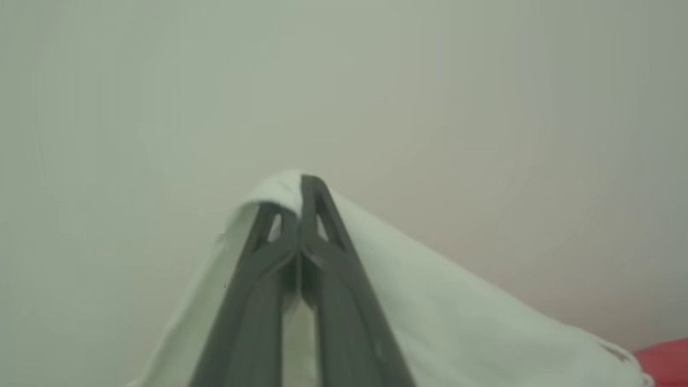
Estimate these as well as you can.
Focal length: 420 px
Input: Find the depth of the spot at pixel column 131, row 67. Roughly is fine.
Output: 26 cm
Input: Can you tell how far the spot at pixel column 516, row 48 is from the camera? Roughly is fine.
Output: 35 cm
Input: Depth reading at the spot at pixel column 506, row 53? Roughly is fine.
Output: 35 cm
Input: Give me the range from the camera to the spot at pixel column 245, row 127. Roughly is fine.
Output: 28 cm
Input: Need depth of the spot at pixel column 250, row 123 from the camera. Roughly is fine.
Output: 28 cm
